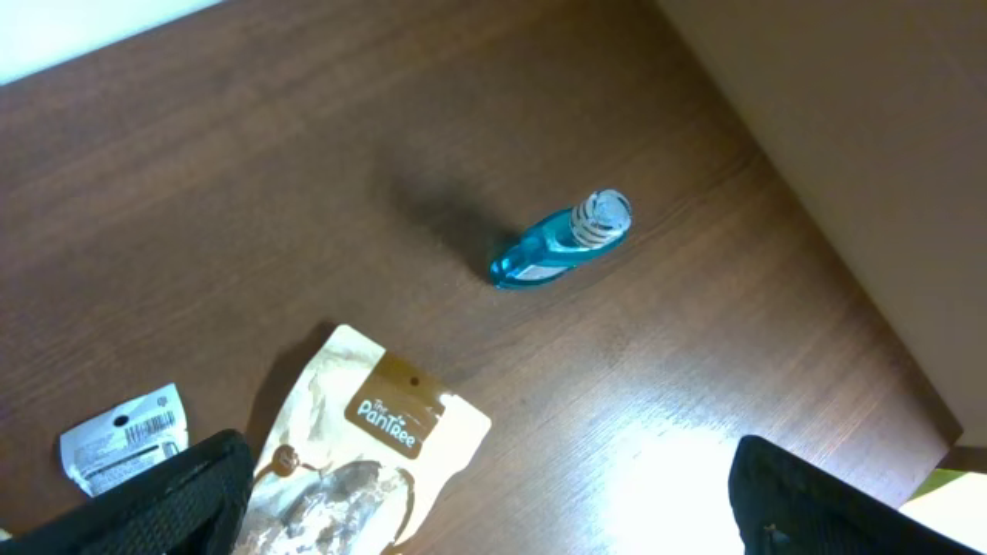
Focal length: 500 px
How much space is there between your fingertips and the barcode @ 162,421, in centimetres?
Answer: Roughly 38.3 cm.
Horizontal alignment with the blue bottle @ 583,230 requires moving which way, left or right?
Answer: Right.
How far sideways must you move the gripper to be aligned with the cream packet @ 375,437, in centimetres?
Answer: 8.9 cm left.
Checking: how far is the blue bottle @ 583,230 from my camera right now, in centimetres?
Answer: Roughly 32.8 cm.
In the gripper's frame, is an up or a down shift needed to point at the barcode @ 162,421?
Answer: Down.
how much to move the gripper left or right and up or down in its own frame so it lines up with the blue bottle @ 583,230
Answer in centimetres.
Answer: 6.0 cm right; 3.8 cm down.
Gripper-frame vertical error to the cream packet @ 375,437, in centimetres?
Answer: 20.3 cm down.
